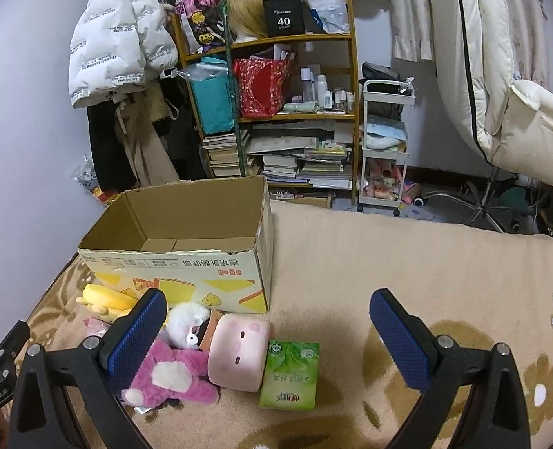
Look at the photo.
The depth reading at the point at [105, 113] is 29.5 in.
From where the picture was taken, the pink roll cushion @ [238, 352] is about 7.9 in away.
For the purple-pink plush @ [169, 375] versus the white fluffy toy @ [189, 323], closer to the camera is the purple-pink plush.
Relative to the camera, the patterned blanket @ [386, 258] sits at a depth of 13.1 in.
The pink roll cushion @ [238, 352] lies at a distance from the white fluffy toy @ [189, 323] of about 2.9 in.
